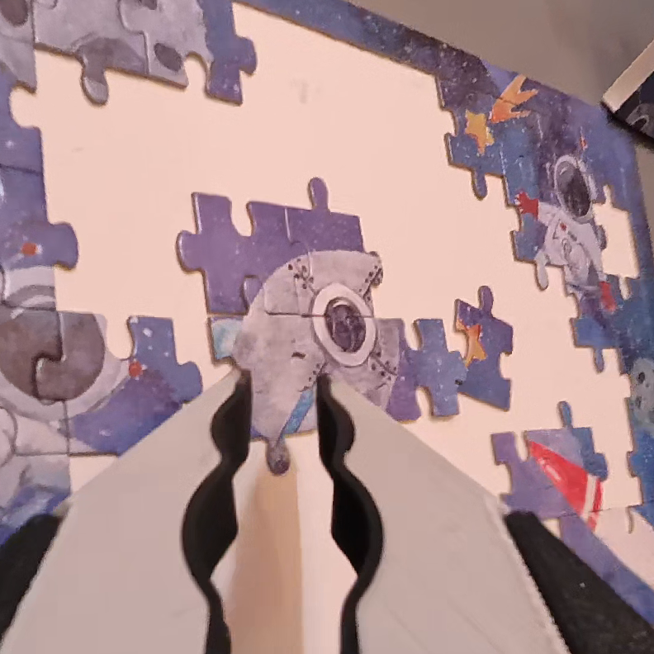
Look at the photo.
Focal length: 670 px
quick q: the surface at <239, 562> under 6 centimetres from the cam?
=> No.
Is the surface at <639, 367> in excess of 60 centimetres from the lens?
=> No.
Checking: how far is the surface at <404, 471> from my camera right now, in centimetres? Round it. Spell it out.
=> Ten centimetres.
